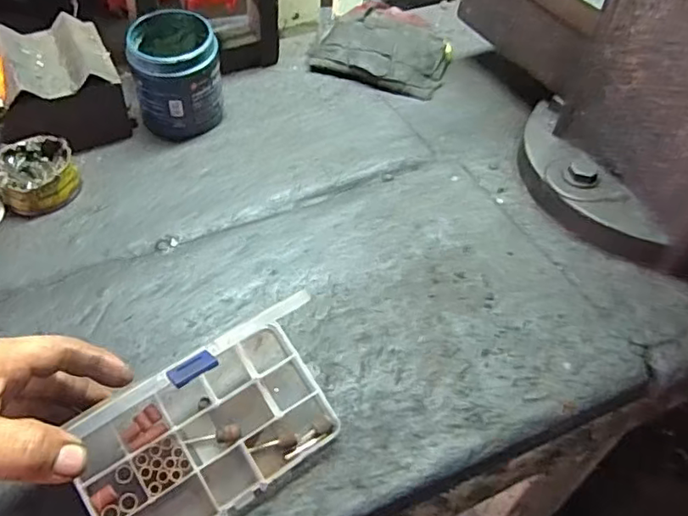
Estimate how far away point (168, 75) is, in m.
0.576
